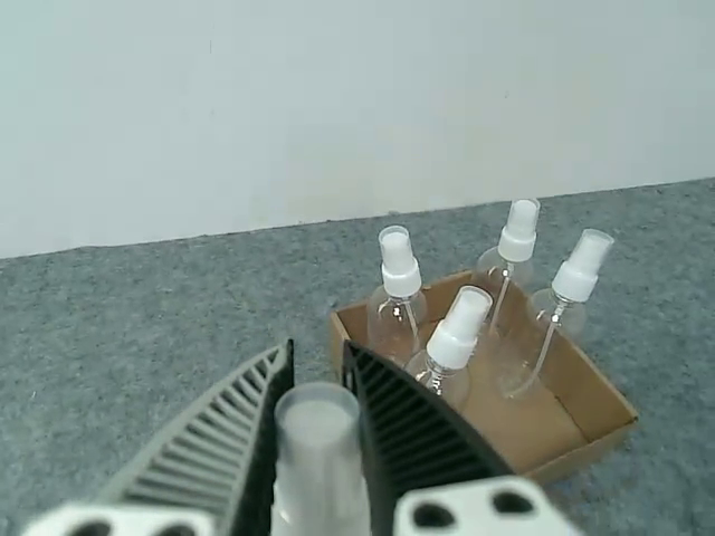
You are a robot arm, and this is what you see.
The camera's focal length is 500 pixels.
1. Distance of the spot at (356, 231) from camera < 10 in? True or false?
false
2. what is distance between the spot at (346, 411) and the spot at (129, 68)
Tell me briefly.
That's roughly 15.5 in.
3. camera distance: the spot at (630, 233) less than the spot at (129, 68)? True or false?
false
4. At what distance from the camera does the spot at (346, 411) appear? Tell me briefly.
Roughly 4.1 in.
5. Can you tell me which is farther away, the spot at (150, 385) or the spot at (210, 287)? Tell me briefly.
The spot at (210, 287), I'd say.
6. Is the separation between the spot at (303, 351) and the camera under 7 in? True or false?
false
